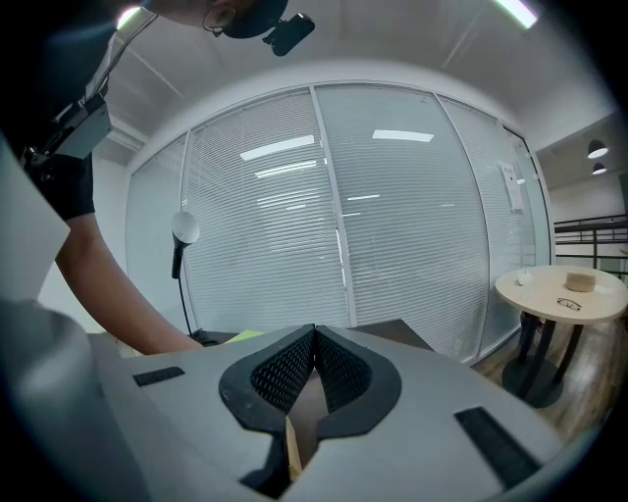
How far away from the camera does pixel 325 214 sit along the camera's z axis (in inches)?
29.36

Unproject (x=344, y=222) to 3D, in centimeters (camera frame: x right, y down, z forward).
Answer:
(14.2, -15.4, 73.5)

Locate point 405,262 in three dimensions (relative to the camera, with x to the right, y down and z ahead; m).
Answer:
(0.472, 0.052, 0.719)

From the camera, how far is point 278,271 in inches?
30.06

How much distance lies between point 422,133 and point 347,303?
1.18 meters

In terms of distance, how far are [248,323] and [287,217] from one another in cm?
64.8

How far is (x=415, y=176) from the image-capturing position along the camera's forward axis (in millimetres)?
706

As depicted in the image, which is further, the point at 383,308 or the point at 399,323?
the point at 383,308

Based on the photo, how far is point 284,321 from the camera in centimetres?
76.4

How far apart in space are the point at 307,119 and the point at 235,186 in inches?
24.31

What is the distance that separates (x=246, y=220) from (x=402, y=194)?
869 millimetres

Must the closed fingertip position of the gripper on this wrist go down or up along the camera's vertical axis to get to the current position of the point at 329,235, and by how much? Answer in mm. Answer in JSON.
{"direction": "up", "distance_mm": 138}

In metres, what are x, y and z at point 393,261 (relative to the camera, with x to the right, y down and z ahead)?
(0.402, 0.046, 0.723)

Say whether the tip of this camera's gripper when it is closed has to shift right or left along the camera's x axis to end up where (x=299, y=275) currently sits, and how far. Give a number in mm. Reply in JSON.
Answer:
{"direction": "left", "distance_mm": 81}

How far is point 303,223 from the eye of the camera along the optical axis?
0.75 meters

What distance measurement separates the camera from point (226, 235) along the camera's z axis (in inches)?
30.64

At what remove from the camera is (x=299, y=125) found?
2.446 feet

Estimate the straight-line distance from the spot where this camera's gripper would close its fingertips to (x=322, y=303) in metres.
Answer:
0.68

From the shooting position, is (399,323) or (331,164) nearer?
(399,323)

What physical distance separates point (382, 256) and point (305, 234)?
0.41 meters

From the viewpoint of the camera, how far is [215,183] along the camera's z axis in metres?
0.78

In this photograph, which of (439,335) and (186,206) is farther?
(186,206)

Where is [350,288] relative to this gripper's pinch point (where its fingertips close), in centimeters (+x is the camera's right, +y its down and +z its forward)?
(18.0, 13.2, 62.9)

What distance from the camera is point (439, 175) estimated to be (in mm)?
696

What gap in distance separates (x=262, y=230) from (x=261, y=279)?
0.27m
